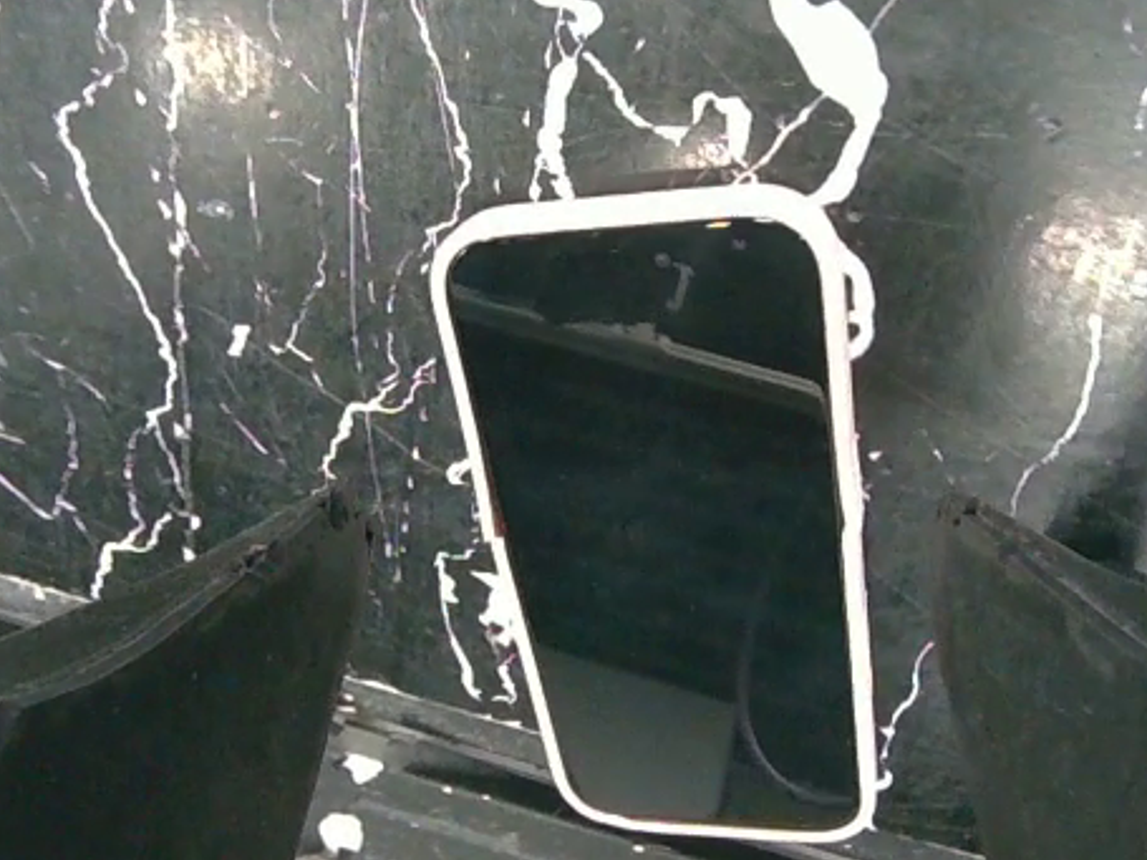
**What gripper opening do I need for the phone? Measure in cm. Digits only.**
7.7

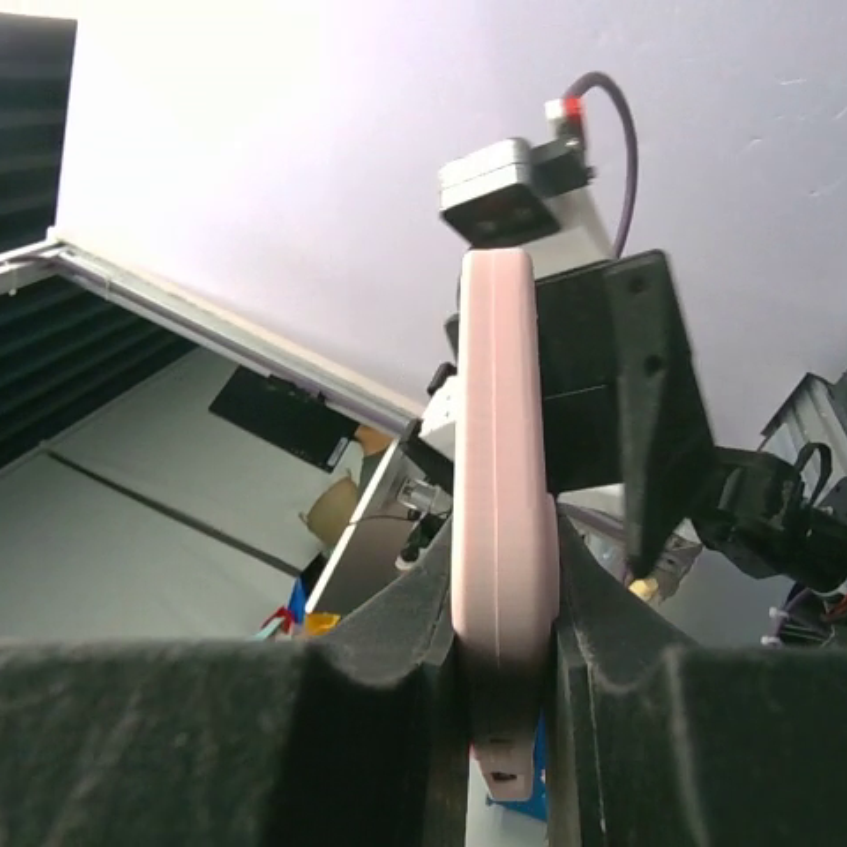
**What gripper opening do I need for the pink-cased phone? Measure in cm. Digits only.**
1.3

